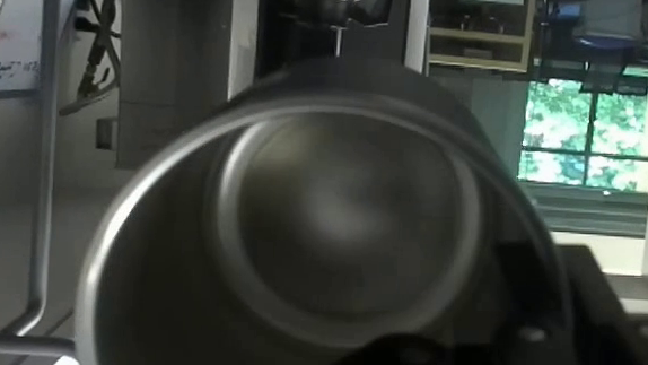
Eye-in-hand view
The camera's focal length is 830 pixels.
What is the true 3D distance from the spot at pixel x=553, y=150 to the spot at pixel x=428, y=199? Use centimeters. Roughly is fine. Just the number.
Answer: 503
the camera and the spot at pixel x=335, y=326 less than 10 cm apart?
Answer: no
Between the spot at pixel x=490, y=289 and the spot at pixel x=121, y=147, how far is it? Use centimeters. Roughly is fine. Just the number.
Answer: 127
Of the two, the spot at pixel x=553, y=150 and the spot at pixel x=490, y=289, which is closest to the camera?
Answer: spot at pixel x=490, y=289
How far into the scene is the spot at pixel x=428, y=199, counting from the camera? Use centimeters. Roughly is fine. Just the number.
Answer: 21
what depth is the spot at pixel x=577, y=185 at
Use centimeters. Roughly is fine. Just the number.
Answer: 501
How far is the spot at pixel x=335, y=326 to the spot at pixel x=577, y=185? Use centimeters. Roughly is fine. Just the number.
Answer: 504
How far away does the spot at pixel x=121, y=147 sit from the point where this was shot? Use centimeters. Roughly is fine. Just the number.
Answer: 141
